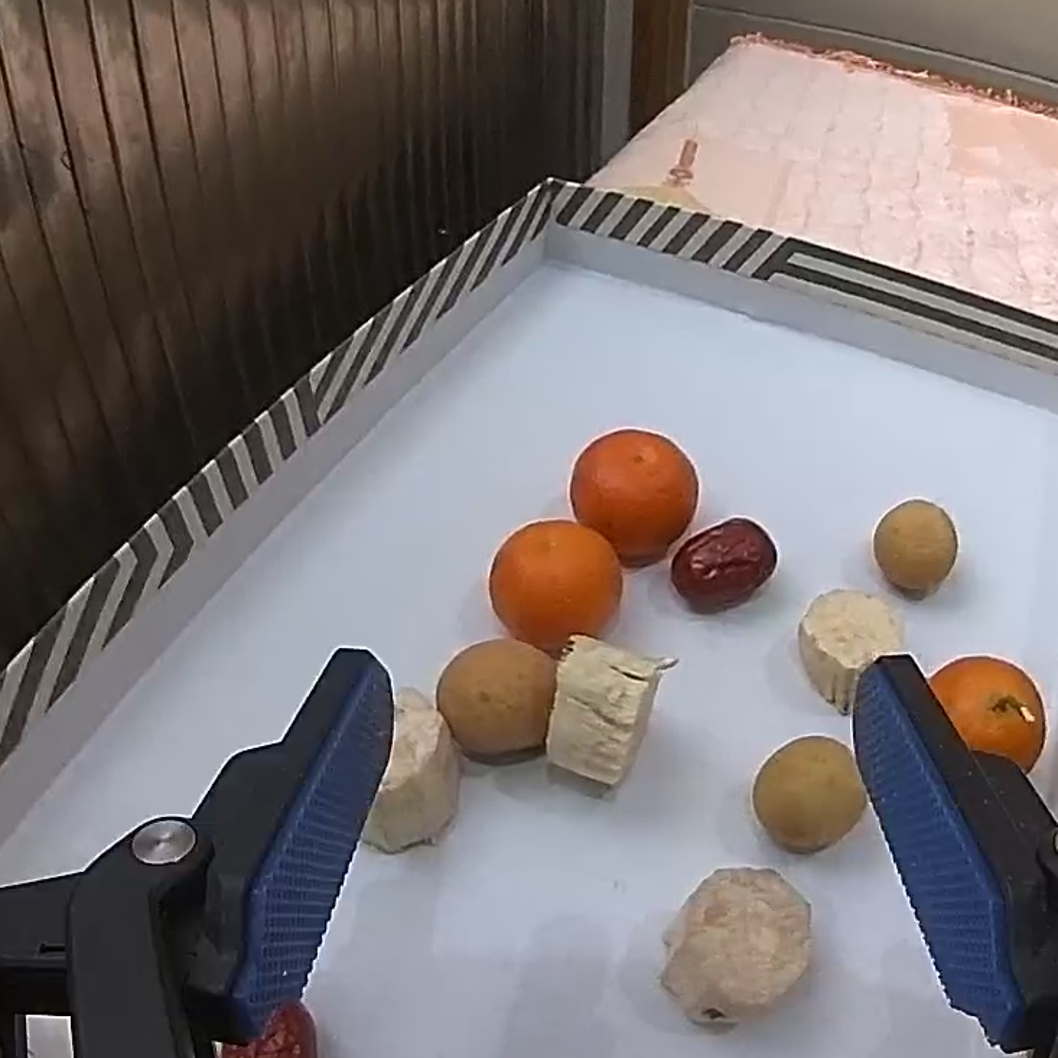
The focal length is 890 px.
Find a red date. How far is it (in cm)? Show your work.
Location: (722, 566)
Opposite edges: (675, 589), (772, 541)
Span in pixels = √((772 − 675)² + (589 − 541)²) = 108 px
Real span ≈ 2.8 cm
Depth = focal length × real span / span in pixels = 890 × 2.8 / 108 = 23.1 cm
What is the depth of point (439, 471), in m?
0.26
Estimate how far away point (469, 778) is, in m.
0.19
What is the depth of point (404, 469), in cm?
26.4
